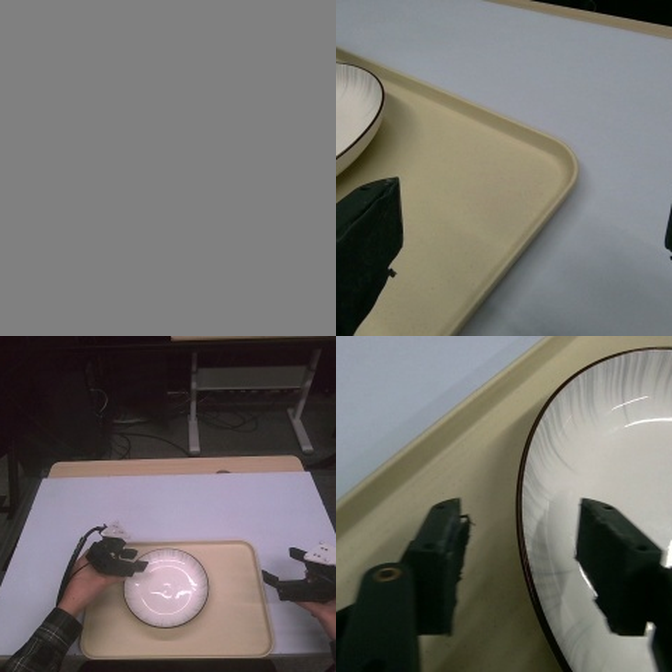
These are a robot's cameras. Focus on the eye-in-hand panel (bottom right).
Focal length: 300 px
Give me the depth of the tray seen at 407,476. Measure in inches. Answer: about 5.4in
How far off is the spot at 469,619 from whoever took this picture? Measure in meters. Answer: about 0.120m
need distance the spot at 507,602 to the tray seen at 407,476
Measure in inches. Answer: about 2.8in
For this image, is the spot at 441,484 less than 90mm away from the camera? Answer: no
